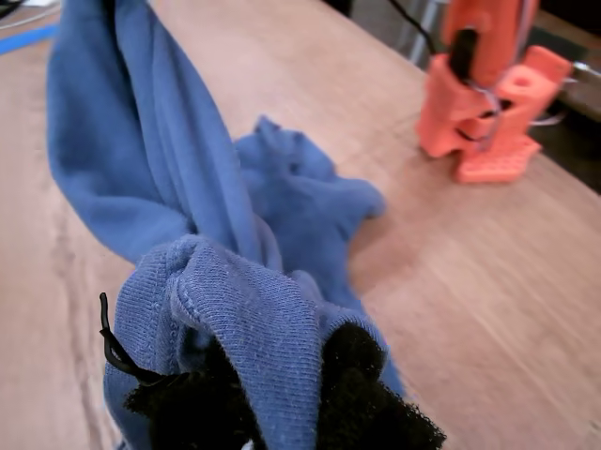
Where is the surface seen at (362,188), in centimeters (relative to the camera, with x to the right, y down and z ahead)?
(5.6, -3.2, 30.8)

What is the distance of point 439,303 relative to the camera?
0.858 feet

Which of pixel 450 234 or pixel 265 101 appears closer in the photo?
pixel 450 234

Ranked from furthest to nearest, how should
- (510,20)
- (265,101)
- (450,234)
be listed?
(265,101)
(450,234)
(510,20)

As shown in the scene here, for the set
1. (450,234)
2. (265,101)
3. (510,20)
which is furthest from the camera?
(265,101)

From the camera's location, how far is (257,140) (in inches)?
13.41

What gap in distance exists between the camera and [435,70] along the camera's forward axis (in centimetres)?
26.0

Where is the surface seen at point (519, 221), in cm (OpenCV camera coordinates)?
(19.4, -0.1, 29.3)

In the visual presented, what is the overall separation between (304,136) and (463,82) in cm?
15.9

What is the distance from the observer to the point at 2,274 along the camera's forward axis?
12.50 inches

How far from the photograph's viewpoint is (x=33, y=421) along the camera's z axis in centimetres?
24.4

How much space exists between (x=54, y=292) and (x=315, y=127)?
1.013 feet

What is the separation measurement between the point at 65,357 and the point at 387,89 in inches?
16.70

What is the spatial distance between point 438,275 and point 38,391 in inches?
13.16

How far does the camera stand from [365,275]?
27.8 centimetres

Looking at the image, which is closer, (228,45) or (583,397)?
(583,397)

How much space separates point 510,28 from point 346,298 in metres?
0.217

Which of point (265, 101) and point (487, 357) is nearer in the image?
point (487, 357)

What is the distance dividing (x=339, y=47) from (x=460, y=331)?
0.387 m

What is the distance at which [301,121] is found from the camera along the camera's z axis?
0.380 meters

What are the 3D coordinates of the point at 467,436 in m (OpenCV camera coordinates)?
(0.109, 0.142, 0.216)

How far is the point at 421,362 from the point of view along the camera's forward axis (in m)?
0.241

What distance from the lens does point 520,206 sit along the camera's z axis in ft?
0.987
